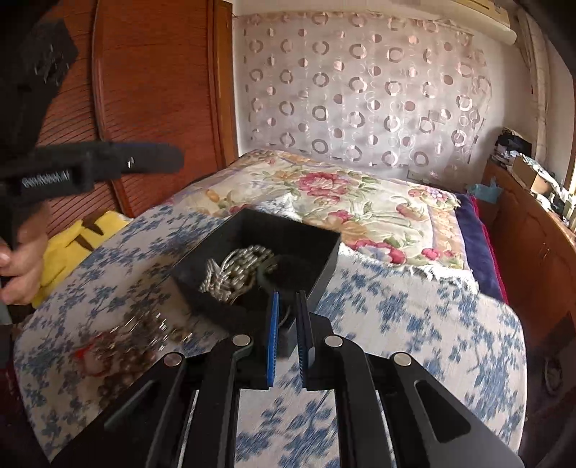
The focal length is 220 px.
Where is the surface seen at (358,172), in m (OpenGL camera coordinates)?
(0.417, 0.407, -1.195)

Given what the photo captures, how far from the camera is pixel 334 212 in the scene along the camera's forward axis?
868 millimetres

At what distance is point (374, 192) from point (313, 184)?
0.31m

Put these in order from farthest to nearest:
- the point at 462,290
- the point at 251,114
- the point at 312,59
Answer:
the point at 251,114 > the point at 312,59 > the point at 462,290

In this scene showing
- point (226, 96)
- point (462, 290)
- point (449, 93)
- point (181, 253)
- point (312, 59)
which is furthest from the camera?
point (226, 96)

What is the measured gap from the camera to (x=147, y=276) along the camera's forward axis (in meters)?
0.25

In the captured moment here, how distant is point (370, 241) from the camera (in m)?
0.72

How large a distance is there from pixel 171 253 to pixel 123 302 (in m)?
0.10

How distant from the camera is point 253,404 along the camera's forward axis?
144mm

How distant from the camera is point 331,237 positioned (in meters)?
0.22

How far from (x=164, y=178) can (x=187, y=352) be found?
3.294 feet

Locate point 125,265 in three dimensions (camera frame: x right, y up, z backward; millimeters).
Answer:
(-243, -34, -269)

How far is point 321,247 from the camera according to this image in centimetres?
23.4

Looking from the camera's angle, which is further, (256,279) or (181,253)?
(181,253)

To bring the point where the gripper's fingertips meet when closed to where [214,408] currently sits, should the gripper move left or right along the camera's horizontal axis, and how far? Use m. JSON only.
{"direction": "left", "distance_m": 0.020}

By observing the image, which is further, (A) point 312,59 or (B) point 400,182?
(A) point 312,59

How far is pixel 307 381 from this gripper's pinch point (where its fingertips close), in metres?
0.07

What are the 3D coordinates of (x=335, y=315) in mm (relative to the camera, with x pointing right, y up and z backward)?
(49, -74, -212)

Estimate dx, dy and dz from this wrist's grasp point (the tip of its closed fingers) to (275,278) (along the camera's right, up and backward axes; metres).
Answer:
(-0.013, -0.003, -0.115)

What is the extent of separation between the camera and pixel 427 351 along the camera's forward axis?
6.57 inches

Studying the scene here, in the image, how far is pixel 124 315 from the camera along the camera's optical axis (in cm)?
20.3

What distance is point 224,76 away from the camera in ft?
5.20

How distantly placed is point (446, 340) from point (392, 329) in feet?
0.22

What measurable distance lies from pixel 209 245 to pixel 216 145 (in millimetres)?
1204

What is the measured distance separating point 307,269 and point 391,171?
1.90 metres

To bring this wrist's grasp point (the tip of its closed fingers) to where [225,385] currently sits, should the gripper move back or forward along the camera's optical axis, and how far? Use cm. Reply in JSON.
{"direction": "back", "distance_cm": 7.7}
